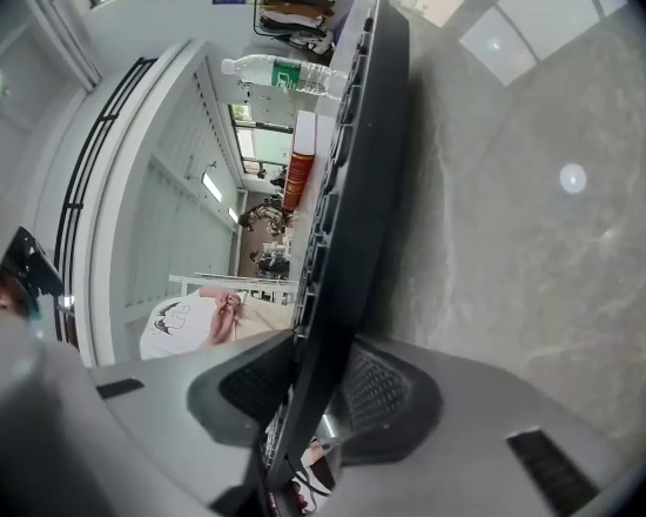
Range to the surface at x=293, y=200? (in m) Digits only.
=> 0.527
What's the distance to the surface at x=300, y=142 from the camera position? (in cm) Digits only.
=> 34.7
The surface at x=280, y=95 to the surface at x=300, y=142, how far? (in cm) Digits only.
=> 265.9
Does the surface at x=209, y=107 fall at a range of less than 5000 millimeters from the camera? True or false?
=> True
